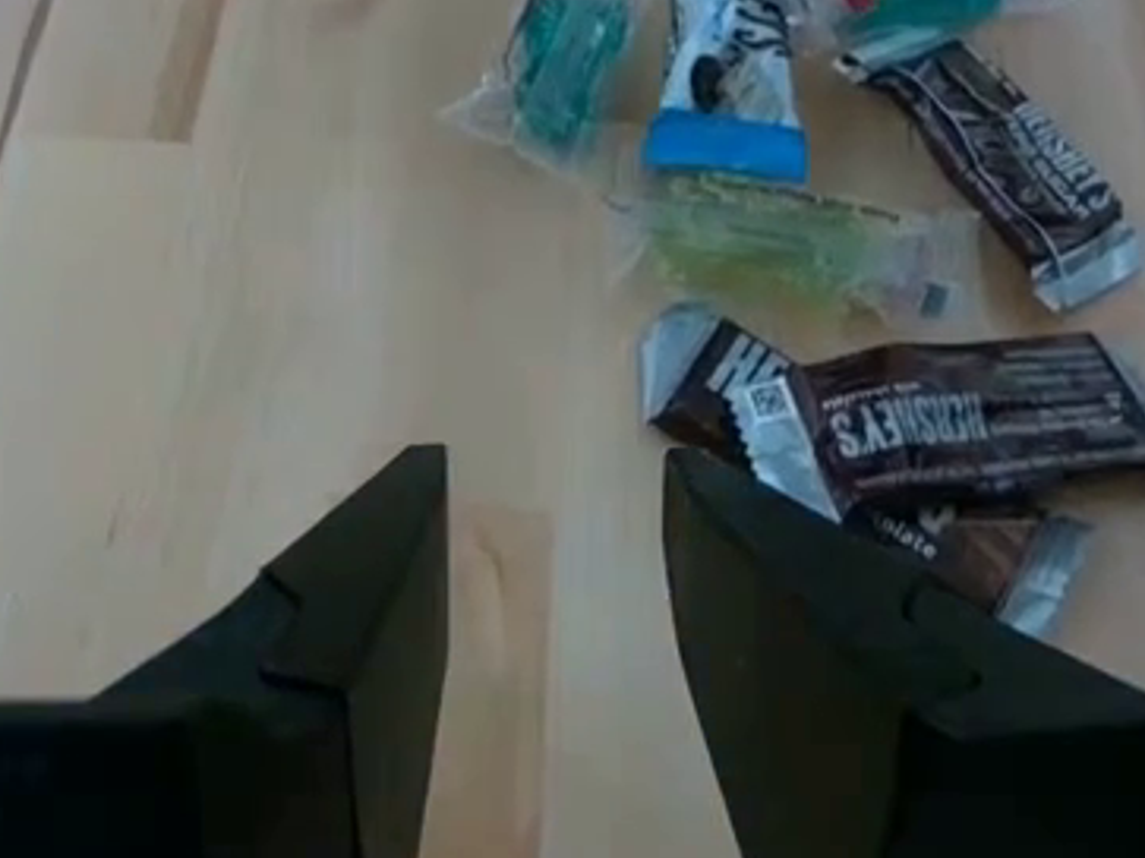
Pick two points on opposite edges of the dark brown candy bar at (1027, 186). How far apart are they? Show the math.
Real size ~ 6.7 cm
Endpoints: (910, 50), (1112, 285)
Size in the image = sqrt((1112 - 910)**2 + (285 - 50)**2) = 310 px
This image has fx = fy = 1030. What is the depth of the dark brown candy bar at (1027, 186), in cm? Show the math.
Depth = focal length * real size / size in the image = 1030 * 6.7 / 310 = 22.3 cm
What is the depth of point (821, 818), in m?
0.070
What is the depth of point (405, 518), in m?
0.085
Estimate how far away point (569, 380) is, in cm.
20.7
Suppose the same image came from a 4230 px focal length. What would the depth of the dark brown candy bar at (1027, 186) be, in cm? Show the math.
Depth = focal length * real size / size in the image = 4230 * 6.7 / 310 = 91.4 cm
